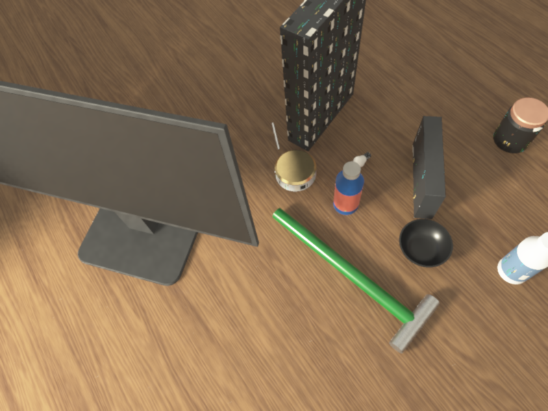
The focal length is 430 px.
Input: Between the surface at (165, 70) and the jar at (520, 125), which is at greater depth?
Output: surface at (165, 70)
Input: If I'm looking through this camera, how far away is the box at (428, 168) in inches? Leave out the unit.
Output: 30.7
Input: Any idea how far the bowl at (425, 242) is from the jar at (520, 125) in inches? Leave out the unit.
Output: 11.4
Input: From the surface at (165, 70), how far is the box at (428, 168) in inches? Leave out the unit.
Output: 26.7
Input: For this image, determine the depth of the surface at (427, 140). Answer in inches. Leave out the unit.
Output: 31.8
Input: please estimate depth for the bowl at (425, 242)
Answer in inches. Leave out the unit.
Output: 31.9
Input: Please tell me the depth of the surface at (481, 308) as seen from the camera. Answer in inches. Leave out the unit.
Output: 29.6
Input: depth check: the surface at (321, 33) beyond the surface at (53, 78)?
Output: No.
